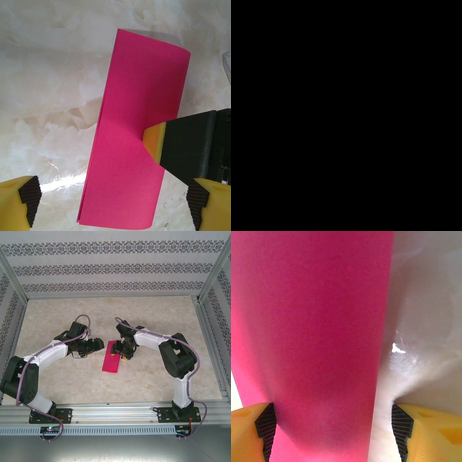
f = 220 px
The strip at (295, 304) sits 5 centimeters from the gripper's fingertips.
